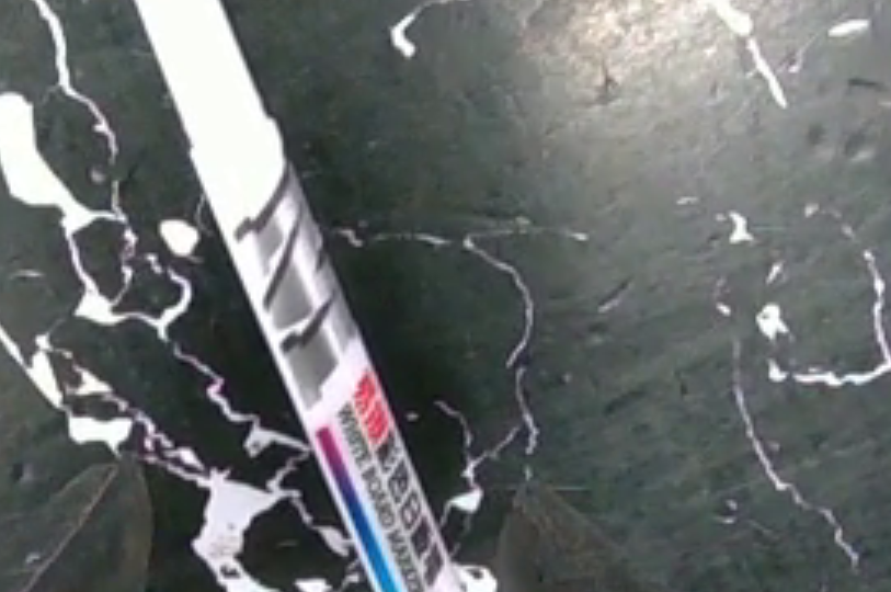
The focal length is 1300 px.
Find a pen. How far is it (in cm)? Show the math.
Pixel: (235, 139)
Opposite edges: (259, 320), (341, 286)
Span in the image = sqrt((341 - 259)^2 + (320 - 286)^2) = 89 px
Real span: about 1.0 cm
Distance = focal length * real span / span in the image = 1300 * 1.0 / 89 = 14.6 cm
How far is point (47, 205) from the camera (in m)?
0.151
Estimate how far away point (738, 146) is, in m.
0.149
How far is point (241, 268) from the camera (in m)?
0.147
